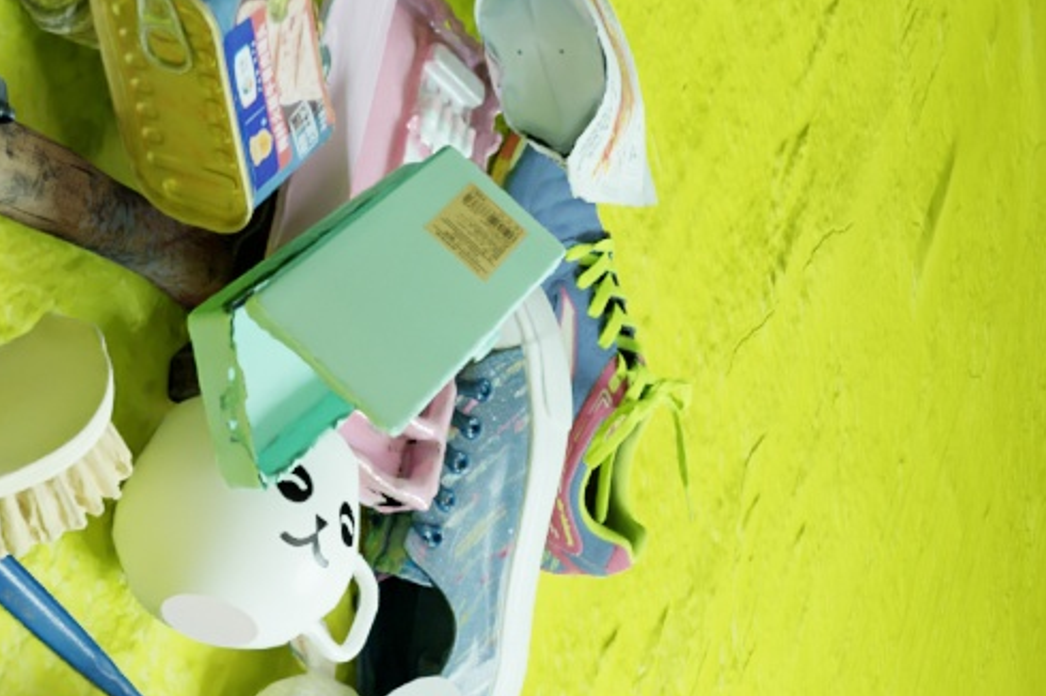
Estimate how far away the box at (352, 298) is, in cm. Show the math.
Endpoints: (218, 464), (550, 233)
Physical size: about 14.7 cm
Size in the image = sqrt((550 - 218)^2 + (464 - 233)^2) = 404 px
Focal length: about 1960 px
Depth = focal length * physical size / size in the image = 1960 * 14.7 / 404 = 71.3 cm
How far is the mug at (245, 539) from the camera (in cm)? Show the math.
Endpoints: (112, 531), (358, 531)
Physical size: about 9.2 cm
Size in the image = 358 - 112 = 246 px
Depth = focal length * physical size / size in the image = 1960 * 9.2 / 246 = 73.3 cm
